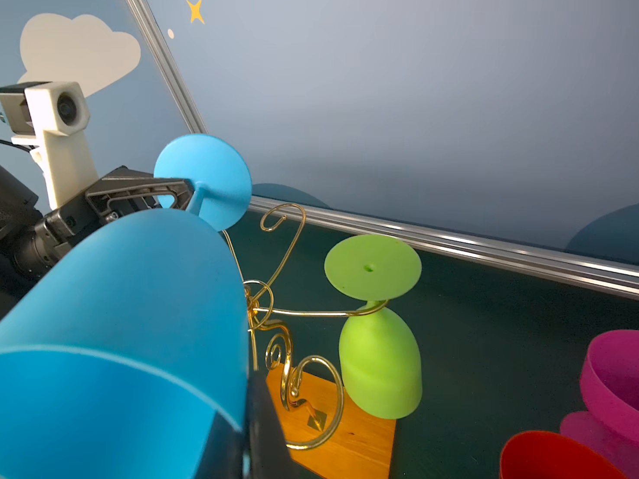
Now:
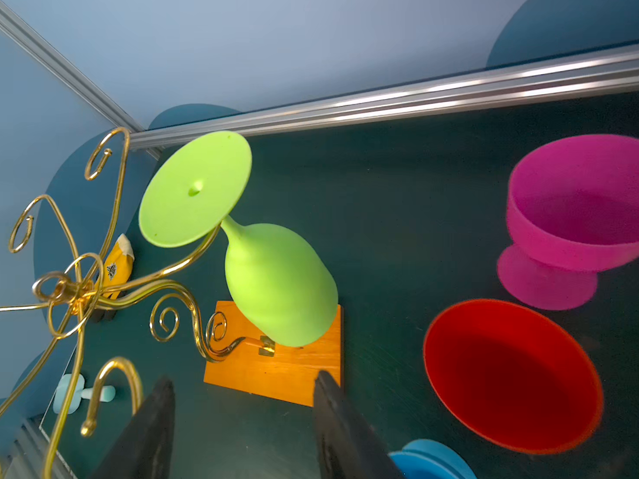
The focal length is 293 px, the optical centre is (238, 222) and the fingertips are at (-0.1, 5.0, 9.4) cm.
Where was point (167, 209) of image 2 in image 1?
[348, 273]
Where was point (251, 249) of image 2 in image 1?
[379, 321]
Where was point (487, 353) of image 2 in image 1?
out of view
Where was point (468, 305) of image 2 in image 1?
[547, 436]
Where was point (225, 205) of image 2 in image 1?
[398, 289]
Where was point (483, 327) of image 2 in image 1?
[555, 467]
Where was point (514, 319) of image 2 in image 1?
[591, 468]
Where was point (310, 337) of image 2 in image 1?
[396, 413]
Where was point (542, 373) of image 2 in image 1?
out of view
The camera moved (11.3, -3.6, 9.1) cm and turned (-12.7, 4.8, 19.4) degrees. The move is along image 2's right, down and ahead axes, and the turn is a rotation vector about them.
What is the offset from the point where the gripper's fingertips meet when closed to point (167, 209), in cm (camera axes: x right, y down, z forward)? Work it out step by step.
In image 1: (348, 273)
Lens distortion: small
Corrected for the turn = (348, 273) rotated by (12.7, -4.8, -19.4) degrees = (321, 174)
Parallax in x = 321 - 167 = 154 px
Pixels from centre = 321 - 238 = 83 px
Depth = (focal length * move right - pixels from centre * move ahead) / parallax = (293 * 11.3 - 83 * 9.1) / 154 = (3310.9 - 755.3) / 154 = 2555.6 / 154 = 16.6 cm
Right of the camera = (x - centre x) * depth / focal length = (167 - 238) * 16.6 / 293 = -4.0 cm
Down from the camera = (y - centre y) * depth / focal length = (209 - 222) * 16.6 / 293 = -0.7 cm
Offset = (right, down, depth) - fingertips = (-4.0, -0.7, 16.6) - (-0.1, 5.0, 9.4) = (-3.9, -5.7, 7.2) cm
Between the fingers? no
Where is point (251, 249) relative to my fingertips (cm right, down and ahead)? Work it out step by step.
In image 1: (379, 321)
Lens distortion: small
Corrected for the turn = (379, 321) rotated by (12.7, -4.8, -19.4) degrees = (359, 207)
Parallax in x = 359 - 251 = 108 px
Pixels from centre = 359 - 238 = 121 px
Depth = (focal length * move right - pixels from centre * move ahead) / parallax = (293 * 11.3 - 121 * 9.1) / 108 = (3310.9 - 1101.1) / 108 = 2209.8 / 108 = 20.5 cm
Right of the camera ≈ 0.9 cm
Down from the camera ≈ 1.7 cm
Offset = (right, down, depth) - fingertips = (0.9, 1.7, 20.5) - (-0.1, 5.0, 9.4) = (1.0, -3.3, 11.1) cm
Between the fingers? no
